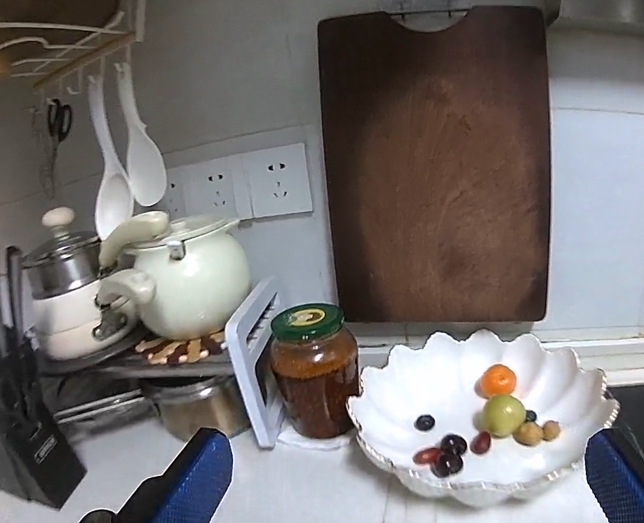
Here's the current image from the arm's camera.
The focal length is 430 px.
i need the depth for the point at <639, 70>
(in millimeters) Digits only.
389
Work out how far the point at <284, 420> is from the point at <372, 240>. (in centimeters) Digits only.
25.4
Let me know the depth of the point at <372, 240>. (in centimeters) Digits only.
52.5
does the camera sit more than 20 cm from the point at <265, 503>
Yep
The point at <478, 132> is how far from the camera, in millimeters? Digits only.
452
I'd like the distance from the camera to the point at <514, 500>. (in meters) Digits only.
0.333
